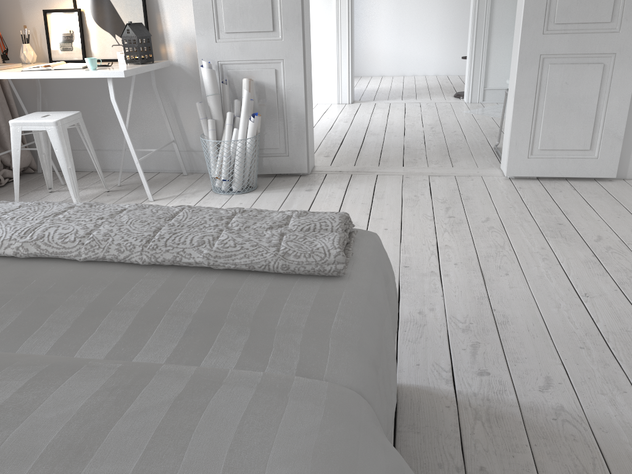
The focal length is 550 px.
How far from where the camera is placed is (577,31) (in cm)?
316

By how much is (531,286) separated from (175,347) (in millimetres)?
1697

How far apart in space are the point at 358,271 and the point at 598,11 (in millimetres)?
2782

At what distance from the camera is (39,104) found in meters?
3.84

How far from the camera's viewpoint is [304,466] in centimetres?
67

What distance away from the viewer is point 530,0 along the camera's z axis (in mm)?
3134

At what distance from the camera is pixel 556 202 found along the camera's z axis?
312cm

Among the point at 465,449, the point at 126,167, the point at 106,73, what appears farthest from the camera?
the point at 126,167

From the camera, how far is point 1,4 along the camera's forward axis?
12.1 feet

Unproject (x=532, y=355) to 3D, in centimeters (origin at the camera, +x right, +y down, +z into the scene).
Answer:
(70, 39, 178)

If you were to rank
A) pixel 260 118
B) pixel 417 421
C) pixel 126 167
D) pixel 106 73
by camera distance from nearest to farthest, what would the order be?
pixel 417 421 → pixel 106 73 → pixel 260 118 → pixel 126 167

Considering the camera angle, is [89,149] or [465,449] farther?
[89,149]

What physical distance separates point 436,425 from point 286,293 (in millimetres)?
693

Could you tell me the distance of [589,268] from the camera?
234cm

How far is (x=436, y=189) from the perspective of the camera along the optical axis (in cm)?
341

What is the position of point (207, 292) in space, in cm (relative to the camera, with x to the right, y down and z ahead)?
(-21, 11, 108)

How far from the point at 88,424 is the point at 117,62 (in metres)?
3.34

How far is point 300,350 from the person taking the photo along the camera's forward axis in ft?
2.98

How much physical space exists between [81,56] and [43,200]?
3.24 feet

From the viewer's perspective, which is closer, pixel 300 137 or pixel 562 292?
pixel 562 292

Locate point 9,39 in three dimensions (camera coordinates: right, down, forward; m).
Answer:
(-2.11, -1.35, 3.77)

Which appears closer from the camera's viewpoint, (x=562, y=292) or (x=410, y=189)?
(x=562, y=292)

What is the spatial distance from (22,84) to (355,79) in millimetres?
5788
